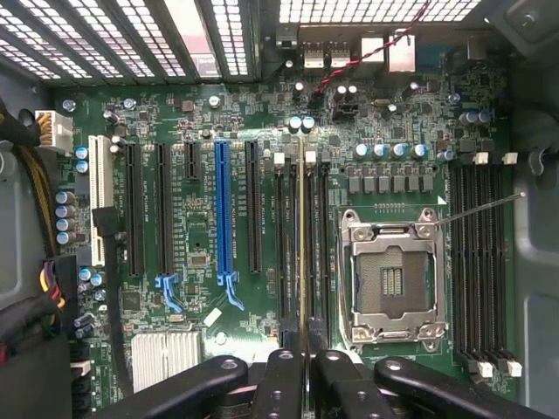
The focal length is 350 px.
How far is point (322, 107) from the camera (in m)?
0.245
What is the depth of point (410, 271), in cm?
24.3
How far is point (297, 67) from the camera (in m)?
0.242
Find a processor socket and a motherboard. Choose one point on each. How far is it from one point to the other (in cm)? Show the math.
Processor socket: at (395, 261), depth ≈ 24.3 cm
Motherboard: at (278, 202), depth ≈ 24.2 cm
Gap in the image plane ≈ 9.3 cm
Depth gap = 24.3 − 24.2 = 0.1 cm
Straight-line distance = √(gap in the image plane² + depth gap²) = √(9.3² + 0.1²) = 9.3 cm
